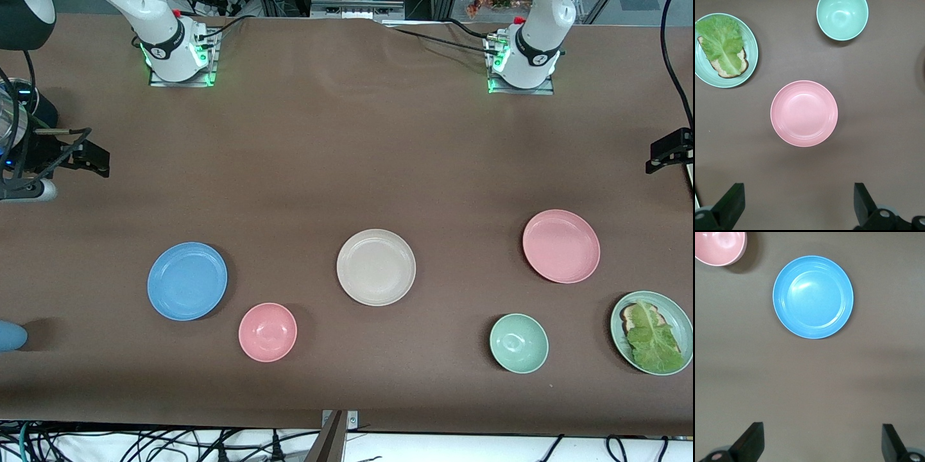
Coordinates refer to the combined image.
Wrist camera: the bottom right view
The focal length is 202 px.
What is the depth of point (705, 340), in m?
0.541
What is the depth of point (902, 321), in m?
0.539
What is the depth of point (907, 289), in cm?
51.9
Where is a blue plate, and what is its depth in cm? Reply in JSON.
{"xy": [814, 296], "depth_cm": 51.4}
